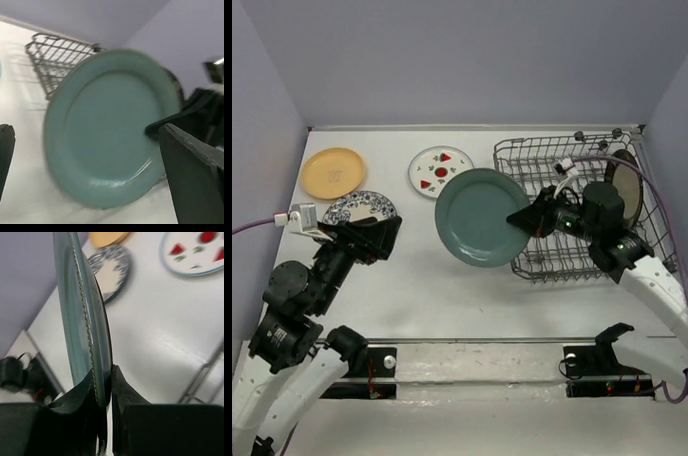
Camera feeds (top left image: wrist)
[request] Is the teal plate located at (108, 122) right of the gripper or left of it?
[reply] Right, judging by the image.
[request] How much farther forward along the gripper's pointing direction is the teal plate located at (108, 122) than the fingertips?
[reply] I'd say 11.8 centimetres.
